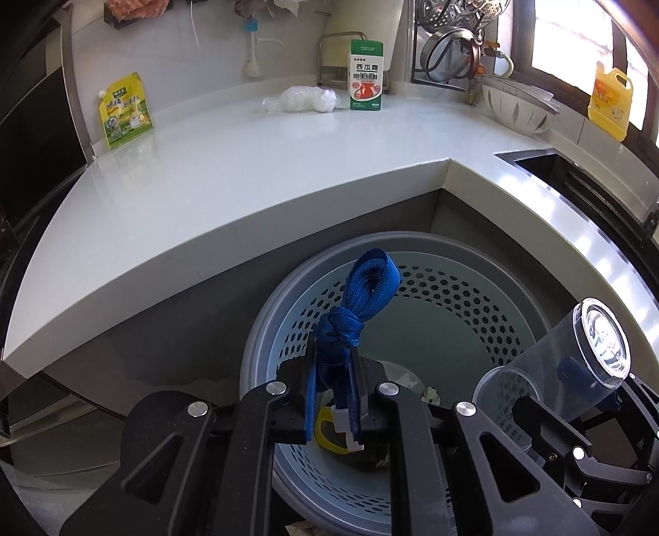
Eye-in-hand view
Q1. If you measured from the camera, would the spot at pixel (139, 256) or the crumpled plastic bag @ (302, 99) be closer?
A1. the spot at pixel (139, 256)

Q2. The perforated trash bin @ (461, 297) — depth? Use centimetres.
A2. approximately 26 cm

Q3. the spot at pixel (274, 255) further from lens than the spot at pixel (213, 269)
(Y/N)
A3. Y

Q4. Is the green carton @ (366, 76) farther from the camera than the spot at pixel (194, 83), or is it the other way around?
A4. the spot at pixel (194, 83)

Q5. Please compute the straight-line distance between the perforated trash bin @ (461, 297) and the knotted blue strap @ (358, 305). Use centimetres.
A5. approximately 21 cm

